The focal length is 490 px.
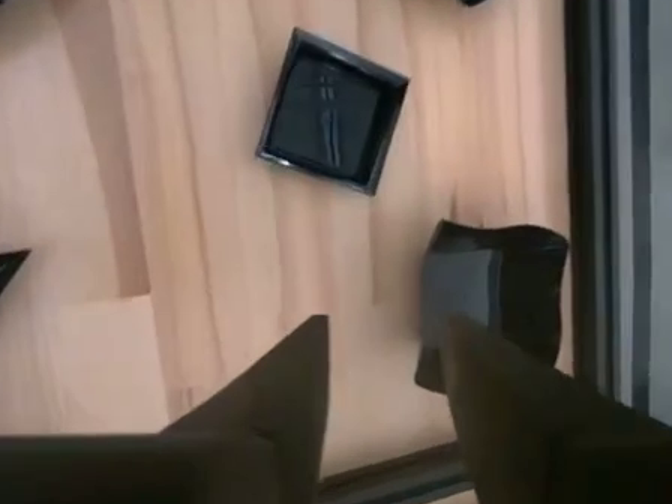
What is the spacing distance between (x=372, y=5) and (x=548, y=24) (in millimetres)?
113

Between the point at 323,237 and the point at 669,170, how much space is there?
0.787ft

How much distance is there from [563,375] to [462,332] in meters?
0.022

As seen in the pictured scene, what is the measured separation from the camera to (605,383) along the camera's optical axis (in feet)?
0.990

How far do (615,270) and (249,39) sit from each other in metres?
0.250

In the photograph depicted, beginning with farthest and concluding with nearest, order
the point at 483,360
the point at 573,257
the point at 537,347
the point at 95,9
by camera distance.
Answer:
the point at 573,257
the point at 537,347
the point at 95,9
the point at 483,360

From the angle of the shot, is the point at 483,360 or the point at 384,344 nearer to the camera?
the point at 483,360

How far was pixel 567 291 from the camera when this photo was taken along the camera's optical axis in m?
0.302

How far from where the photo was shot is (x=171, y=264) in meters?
0.234

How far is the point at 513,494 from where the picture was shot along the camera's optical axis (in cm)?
7.2

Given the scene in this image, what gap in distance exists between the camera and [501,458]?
76 millimetres

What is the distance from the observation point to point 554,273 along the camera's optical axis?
0.263 meters

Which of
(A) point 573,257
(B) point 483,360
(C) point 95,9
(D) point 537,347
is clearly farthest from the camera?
(A) point 573,257

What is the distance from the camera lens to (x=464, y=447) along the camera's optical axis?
0.092 m

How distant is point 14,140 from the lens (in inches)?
8.25

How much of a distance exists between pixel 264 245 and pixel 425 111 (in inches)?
4.55

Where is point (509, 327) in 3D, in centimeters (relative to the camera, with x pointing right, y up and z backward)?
(9.5, -4.1, -26.5)

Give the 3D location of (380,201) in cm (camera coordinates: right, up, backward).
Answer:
(2.4, 2.7, -26.5)

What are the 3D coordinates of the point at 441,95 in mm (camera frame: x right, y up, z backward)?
(59, 88, -271)

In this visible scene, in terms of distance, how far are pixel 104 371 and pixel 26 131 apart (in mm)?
112

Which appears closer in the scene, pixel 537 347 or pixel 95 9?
pixel 95 9

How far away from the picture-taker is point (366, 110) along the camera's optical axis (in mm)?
252
